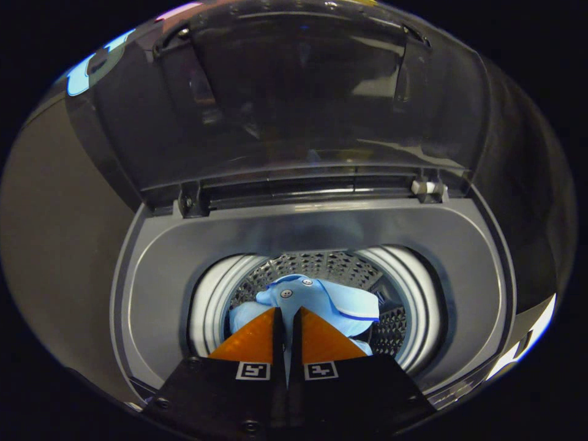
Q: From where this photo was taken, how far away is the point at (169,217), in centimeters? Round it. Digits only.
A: 16
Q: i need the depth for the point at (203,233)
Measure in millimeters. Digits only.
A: 163
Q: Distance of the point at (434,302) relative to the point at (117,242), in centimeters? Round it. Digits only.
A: 37
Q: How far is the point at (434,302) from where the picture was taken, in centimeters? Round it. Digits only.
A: 16
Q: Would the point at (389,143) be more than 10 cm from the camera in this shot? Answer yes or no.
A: yes
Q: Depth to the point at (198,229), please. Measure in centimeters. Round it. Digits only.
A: 16
